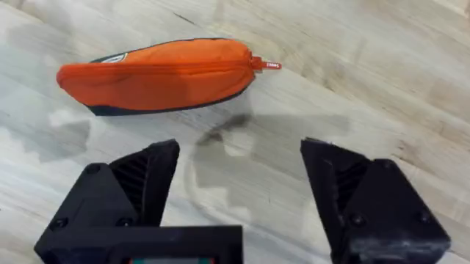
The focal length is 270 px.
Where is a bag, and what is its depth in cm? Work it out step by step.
Pixel: (181, 74)
Edge pixels: (164, 43), (174, 110)
Size in the image = √((174 - 164)² + (110 - 43)²) = 68 px
Actual size ≈ 8.2 cm
Depth = focal length · actual size / size in the image = 270 · 8.2 / 68 = 32.6 cm
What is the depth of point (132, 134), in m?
0.380
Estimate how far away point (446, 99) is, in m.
0.392
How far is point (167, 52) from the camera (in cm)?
30.9
